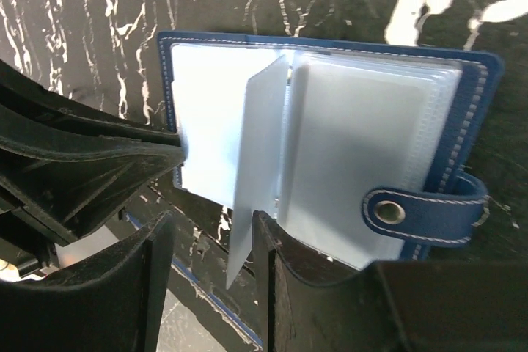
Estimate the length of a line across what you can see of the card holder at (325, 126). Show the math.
Actual span ≈ 14.2 cm
Edge pixels: (186, 156), (462, 171)
Apparent span = √((462 - 186)² + (171 - 156)²) = 276 px
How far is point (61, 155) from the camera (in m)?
0.14
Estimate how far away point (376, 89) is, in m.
0.12
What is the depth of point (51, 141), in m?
0.14
